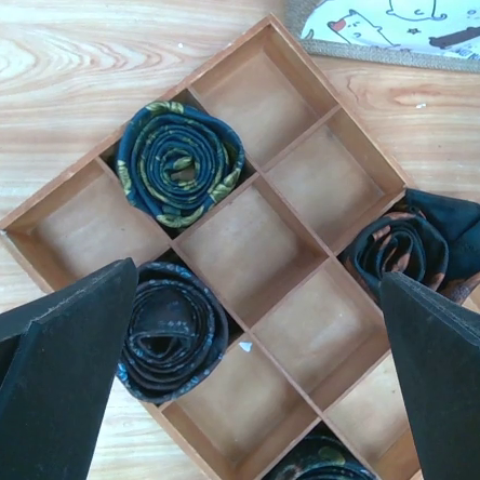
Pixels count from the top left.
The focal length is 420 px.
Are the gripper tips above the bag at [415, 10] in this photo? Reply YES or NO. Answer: NO.
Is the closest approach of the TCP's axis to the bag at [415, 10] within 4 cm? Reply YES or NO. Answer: NO.
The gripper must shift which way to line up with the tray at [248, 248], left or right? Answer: Left.
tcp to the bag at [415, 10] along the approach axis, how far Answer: ~235 mm.
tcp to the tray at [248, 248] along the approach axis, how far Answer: ~132 mm.
